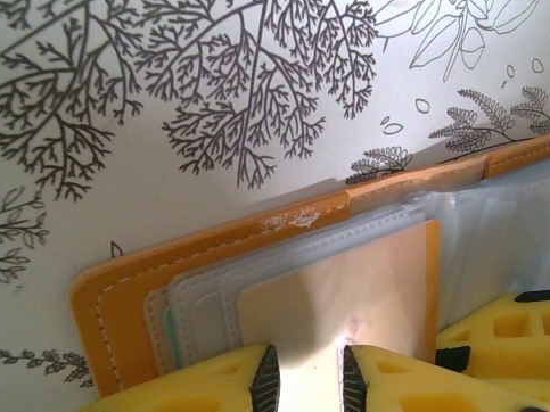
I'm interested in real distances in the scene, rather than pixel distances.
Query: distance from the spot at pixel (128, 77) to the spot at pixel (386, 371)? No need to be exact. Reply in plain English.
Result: The direct distance between the spot at pixel (128, 77) and the spot at pixel (386, 371) works out to 6 cm.
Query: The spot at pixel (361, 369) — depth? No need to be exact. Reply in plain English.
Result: From the lens, the spot at pixel (361, 369) is about 8 cm away.
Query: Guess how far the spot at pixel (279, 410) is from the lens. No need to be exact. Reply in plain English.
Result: In camera coordinates, the spot at pixel (279, 410) has a depth of 10 cm.
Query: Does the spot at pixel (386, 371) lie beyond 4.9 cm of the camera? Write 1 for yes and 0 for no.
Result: 1
